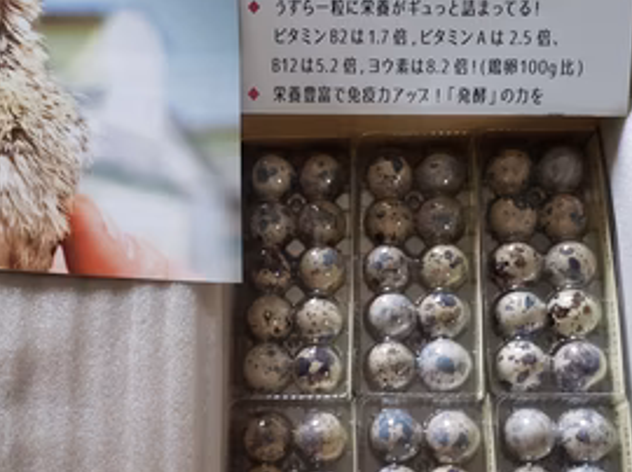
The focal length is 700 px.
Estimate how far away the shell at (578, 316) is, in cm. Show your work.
Edges: (548, 313), (601, 313)
Real size: about 2.9 cm
Apparent size = 601 - 548 = 53 px
Depth = focal length * real size / apparent size = 700 * 2.9 / 53 = 38.3 cm
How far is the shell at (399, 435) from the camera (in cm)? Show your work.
Edges: (395, 408), (396, 462)
Real size: about 2.8 cm
Apparent size = sqrt((396 - 395)^2 + (462 - 408)^2) = 54 px
Depth = focal length * real size / apparent size = 700 * 2.8 / 54 = 36.3 cm
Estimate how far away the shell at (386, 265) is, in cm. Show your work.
Edges: (386, 244), (386, 291)
Real size: about 2.5 cm
Apparent size = 291 - 244 = 47 px
Depth = focal length * real size / apparent size = 700 * 2.5 / 47 = 37.2 cm
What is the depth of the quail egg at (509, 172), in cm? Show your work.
Edges: (509, 148), (509, 195)
Real size: about 2.7 cm
Apparent size = 195 - 148 = 47 px
Depth = focal length * real size / apparent size = 700 * 2.7 / 47 = 40.2 cm
